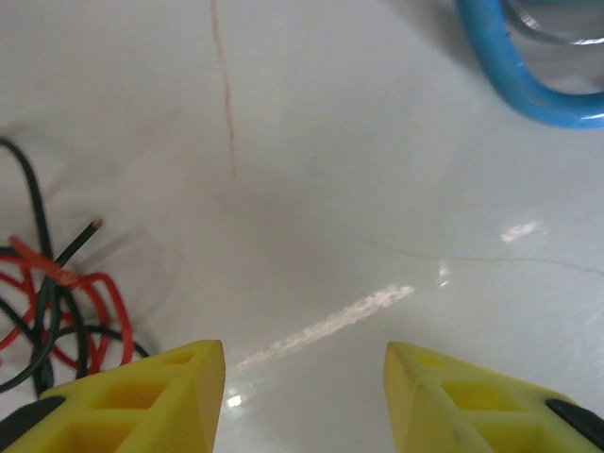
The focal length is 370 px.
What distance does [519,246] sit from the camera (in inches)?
4.47

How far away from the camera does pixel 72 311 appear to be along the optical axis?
147 mm

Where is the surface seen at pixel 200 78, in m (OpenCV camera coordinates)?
(-0.031, -0.046, 0.115)

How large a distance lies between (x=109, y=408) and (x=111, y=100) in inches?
3.86

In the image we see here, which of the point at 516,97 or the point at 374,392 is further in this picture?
the point at 374,392

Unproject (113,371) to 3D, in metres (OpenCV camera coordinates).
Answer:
(-0.037, 0.029, 0.074)

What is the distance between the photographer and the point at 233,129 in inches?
4.66

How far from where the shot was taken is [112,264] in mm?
142

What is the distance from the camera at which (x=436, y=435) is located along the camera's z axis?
0.201 feet

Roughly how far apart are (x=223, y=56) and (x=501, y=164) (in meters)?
0.09

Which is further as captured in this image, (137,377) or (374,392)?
(374,392)

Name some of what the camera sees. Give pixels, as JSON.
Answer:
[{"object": "wires", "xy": [67, 303]}, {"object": "thicker blue cable", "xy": [514, 71]}]

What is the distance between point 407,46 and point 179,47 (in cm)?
6.8

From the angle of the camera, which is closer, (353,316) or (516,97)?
(516,97)

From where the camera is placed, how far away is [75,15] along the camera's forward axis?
11.6cm

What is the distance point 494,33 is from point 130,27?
0.10 meters

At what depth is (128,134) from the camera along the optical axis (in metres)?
0.12

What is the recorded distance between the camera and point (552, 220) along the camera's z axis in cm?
11.0
